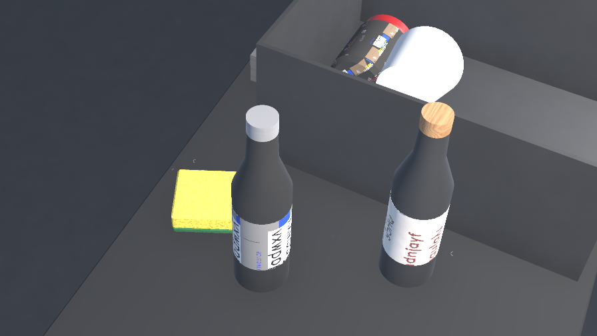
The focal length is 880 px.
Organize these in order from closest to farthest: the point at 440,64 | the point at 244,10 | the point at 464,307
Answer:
the point at 464,307 → the point at 440,64 → the point at 244,10

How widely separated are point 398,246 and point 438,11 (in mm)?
408

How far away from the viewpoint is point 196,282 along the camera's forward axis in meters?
0.938

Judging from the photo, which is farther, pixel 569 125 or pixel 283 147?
pixel 569 125

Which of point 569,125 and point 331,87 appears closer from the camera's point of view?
point 331,87

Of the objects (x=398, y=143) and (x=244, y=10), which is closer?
(x=398, y=143)

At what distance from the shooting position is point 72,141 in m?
2.215

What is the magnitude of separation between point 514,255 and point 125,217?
1258mm

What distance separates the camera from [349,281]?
0.945m

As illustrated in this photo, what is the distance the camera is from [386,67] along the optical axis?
998 millimetres

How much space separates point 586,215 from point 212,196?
401 millimetres

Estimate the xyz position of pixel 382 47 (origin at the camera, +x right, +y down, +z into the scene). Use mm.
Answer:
(104, -151, 1092)

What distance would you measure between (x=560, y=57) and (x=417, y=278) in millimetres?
390

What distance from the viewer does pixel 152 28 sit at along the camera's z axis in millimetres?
2528

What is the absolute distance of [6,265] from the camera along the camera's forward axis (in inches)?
76.76

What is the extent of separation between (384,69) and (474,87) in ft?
0.688

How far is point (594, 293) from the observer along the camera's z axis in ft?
6.419

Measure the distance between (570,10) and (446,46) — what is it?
174 millimetres

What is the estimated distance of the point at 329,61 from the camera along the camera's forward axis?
1.185m

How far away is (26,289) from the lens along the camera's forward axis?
1.909 m

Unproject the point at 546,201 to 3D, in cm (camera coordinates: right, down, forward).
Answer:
(25.4, 3.4, 89.8)

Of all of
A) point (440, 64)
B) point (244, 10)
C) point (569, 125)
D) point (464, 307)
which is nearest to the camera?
point (464, 307)

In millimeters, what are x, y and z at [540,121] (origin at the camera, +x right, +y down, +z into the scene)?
(309, -60, 1121)
